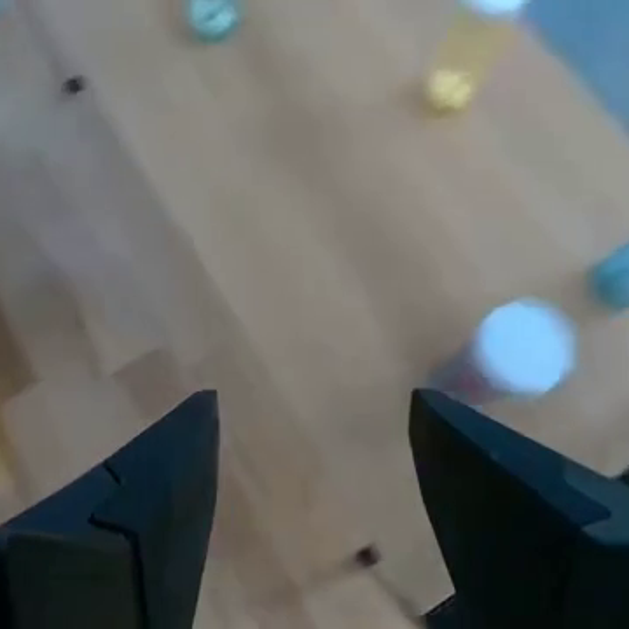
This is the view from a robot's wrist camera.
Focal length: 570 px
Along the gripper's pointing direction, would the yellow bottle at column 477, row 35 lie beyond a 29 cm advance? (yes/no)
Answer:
No.
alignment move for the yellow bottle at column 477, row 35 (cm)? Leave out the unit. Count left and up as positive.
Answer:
-6.9, 8.0
